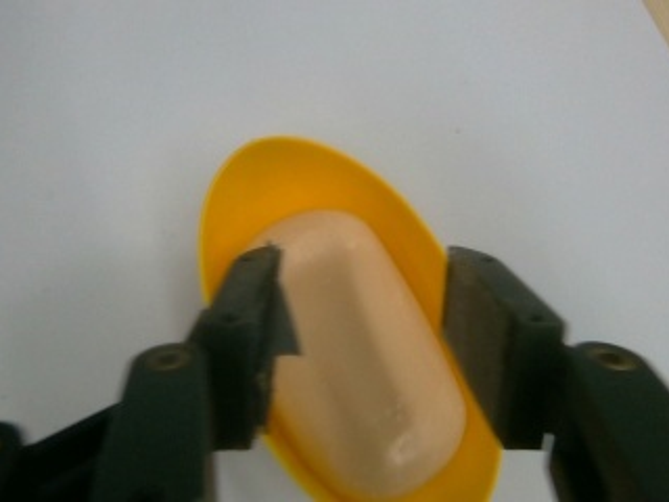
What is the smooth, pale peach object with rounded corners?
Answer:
a bar of soap
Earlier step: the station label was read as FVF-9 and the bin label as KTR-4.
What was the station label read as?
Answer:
FVF-9
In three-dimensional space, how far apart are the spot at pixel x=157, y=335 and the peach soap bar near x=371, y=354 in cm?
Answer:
Roughly 8.3 cm
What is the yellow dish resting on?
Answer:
a white surface
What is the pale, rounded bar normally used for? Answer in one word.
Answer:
washing
